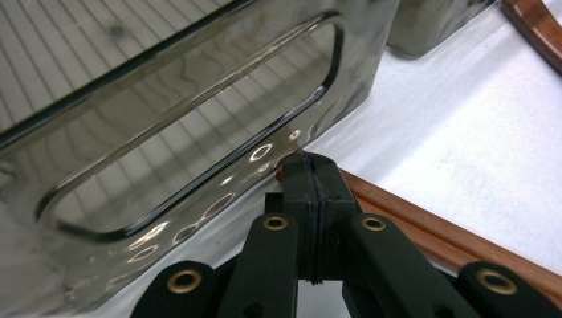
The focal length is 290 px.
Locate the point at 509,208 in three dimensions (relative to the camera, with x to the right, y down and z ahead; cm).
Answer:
(8.9, 1.9, 11.1)

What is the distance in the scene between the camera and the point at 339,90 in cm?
10.7

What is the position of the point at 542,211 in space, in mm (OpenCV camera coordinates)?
(100, 20, 109)

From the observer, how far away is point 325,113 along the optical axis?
0.113m

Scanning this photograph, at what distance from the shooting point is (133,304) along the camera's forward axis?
0.103 metres

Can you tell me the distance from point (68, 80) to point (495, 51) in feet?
0.732

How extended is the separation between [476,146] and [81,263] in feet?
0.488

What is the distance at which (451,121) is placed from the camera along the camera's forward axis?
12.9cm

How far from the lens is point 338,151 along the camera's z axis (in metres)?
0.126

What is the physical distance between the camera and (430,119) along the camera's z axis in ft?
0.426

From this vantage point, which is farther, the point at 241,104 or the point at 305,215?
the point at 241,104

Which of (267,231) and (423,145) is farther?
(423,145)

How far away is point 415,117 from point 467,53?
0.050 metres

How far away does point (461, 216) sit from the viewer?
0.111 m

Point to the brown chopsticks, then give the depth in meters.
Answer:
(451,232), 0.090 meters

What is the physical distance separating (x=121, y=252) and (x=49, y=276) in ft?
0.057

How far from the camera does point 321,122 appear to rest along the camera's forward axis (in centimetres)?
11.7

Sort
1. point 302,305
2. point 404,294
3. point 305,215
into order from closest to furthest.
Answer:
point 404,294 → point 305,215 → point 302,305
